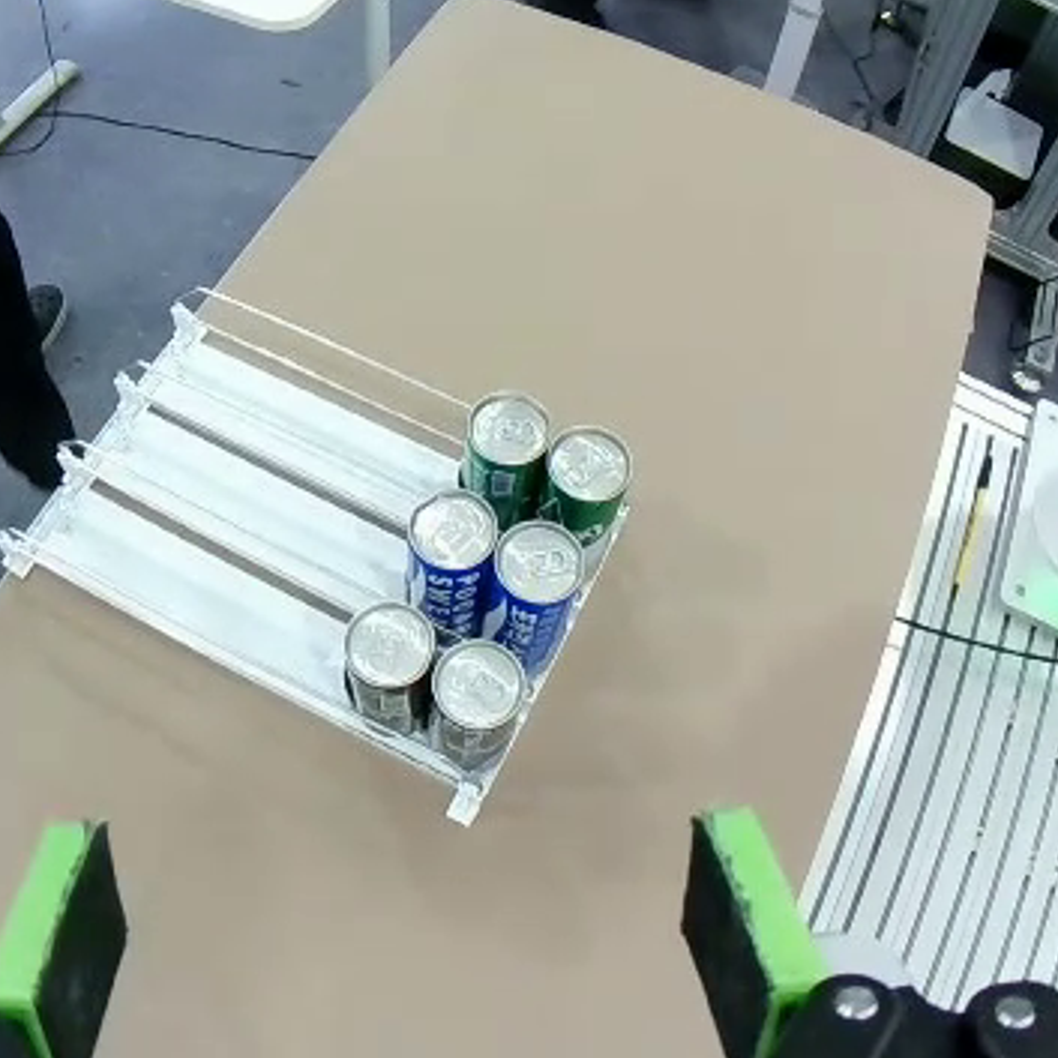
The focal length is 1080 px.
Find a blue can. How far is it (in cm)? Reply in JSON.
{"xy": [451, 529], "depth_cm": 61.4}
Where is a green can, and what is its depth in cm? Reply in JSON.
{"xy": [505, 469], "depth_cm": 63.6}
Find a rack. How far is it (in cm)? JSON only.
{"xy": [253, 484], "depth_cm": 78.0}
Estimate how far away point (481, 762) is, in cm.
66.1
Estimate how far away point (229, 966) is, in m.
0.631
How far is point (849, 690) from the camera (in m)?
0.716
